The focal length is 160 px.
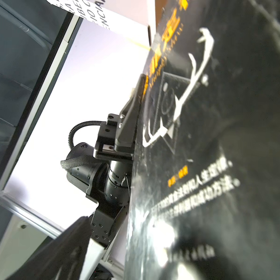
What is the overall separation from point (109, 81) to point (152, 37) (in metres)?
0.50

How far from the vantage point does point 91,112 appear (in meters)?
0.75

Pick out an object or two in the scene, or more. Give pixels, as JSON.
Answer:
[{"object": "cover", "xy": [252, 145]}]

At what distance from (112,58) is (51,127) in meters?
0.41

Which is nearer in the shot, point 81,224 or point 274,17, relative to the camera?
point 274,17

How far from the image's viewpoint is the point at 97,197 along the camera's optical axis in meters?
0.29

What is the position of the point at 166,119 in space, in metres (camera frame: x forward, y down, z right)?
(0.096, -0.012, 0.017)

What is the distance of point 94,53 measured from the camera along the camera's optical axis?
753 millimetres

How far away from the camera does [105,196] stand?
28.7 cm

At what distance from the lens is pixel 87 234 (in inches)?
4.01

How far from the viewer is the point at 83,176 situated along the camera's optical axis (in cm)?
28.1

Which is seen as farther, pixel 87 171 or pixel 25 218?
pixel 25 218

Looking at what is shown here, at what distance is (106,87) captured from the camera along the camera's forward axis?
29.02 inches

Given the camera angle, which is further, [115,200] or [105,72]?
[105,72]

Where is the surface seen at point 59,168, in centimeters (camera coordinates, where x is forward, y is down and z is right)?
(77.2, 11.9, -35.4)

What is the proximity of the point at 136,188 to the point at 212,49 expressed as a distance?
0.328ft

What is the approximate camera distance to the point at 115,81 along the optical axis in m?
0.73

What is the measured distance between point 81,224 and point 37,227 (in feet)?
2.70
